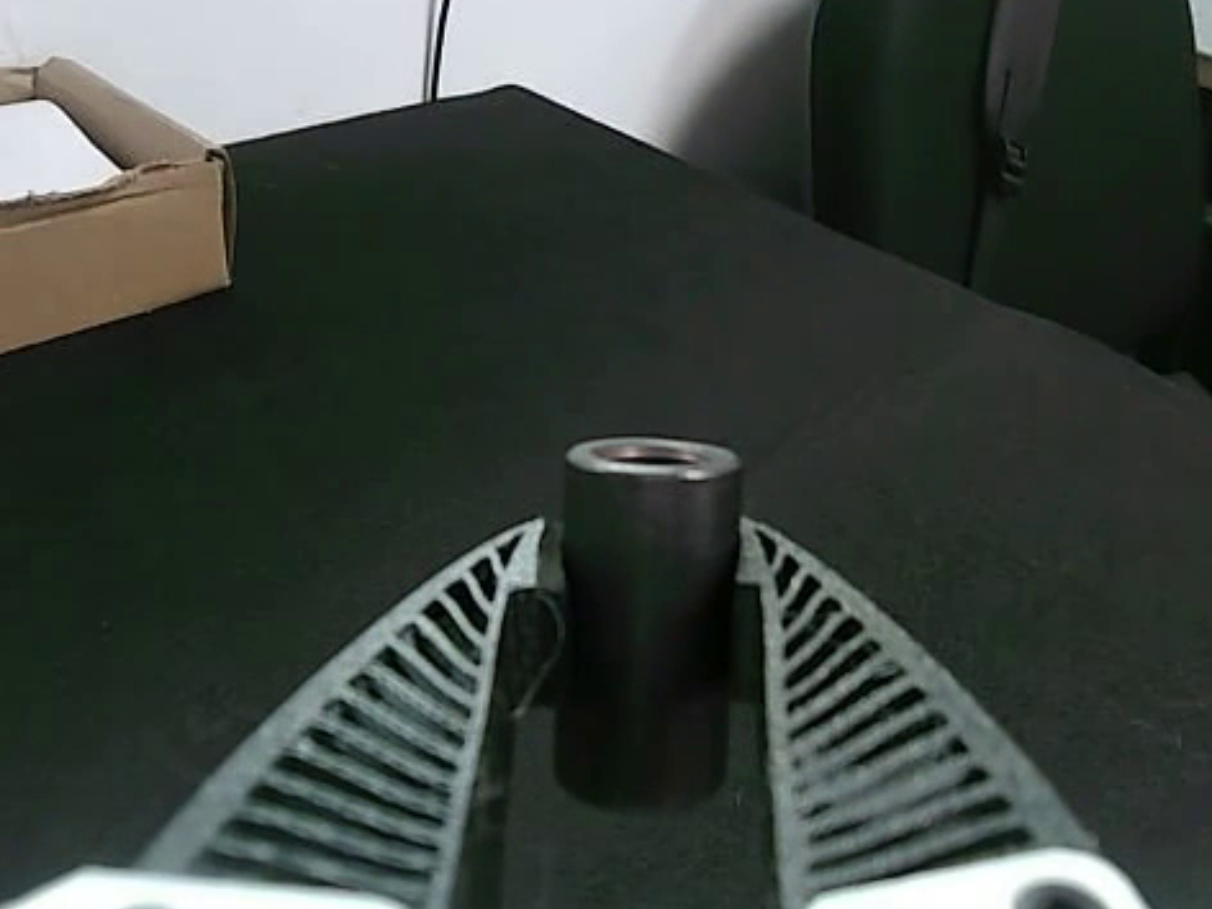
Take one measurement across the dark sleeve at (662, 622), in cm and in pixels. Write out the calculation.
Physical size ≈ 1.9 cm
Edges: (565, 620), (732, 625)
Size in the image = sqrt((732 - 565)^2 + (625 - 620)^2) = 167 px
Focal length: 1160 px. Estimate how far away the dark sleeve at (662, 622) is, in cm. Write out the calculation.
Depth = focal length * physical size / size in the image = 1160 * 1.9 / 167 = 13.2 cm
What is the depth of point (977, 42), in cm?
83.5
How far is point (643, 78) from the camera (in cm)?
79.5
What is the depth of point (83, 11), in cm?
46.8
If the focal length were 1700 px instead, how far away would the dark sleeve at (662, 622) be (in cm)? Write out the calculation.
Depth = focal length * physical size / size in the image = 1700 * 1.9 / 167 = 19.3 cm
